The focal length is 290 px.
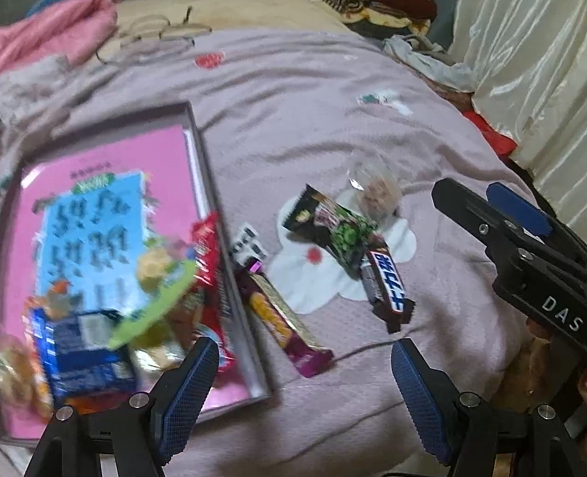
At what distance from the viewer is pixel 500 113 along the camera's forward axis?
109.8 centimetres

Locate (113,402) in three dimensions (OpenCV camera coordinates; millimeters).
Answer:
(-125, 107, 142)

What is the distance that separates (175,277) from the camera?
0.153m

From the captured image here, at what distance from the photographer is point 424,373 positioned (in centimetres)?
8.2

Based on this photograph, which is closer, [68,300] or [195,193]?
[68,300]

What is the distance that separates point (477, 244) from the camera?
265 mm

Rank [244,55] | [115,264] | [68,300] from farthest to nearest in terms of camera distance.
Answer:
[244,55] → [115,264] → [68,300]

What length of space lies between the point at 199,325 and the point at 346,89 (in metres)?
0.394

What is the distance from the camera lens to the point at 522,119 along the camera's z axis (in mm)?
1021

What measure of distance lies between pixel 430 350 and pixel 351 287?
0.085m

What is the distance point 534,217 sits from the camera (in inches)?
5.93

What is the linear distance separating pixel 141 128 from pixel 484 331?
41.6cm

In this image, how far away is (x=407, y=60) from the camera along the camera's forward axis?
3.765 ft

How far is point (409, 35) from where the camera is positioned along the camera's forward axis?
120.9 cm

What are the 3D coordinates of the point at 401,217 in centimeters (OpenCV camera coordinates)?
(10.6, -2.2, 26.8)

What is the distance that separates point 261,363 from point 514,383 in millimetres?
256

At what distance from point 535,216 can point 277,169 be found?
0.227 meters

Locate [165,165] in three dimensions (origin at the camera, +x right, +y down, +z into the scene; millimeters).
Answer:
(-127, -74, 258)

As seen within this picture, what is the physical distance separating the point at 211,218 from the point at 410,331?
174 millimetres

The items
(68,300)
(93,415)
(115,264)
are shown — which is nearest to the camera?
(93,415)

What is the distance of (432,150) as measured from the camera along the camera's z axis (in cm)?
32.3

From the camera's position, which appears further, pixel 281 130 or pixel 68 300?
pixel 281 130

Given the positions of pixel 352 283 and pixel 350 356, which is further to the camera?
pixel 352 283
